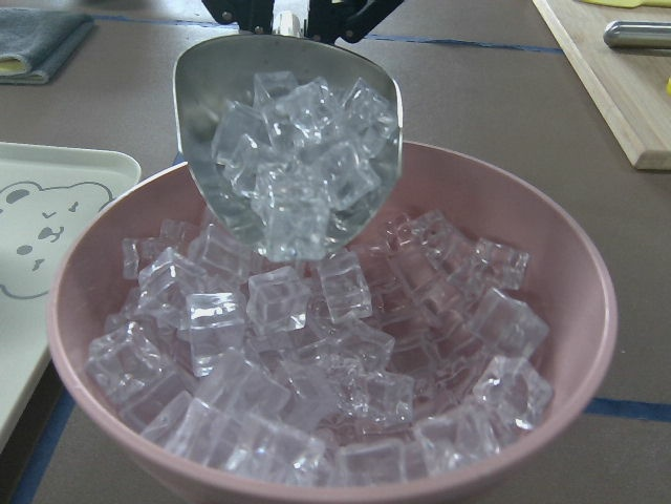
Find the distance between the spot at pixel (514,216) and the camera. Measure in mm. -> The depth is 226 mm.
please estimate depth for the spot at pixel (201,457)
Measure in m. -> It's 0.160 m away.
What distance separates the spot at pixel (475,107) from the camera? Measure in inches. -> Around 17.1 in.
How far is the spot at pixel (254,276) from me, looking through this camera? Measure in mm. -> Around 220 mm.
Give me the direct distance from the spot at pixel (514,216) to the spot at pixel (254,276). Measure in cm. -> The distance is about 12.3 cm.
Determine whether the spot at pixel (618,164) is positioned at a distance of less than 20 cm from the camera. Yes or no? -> No
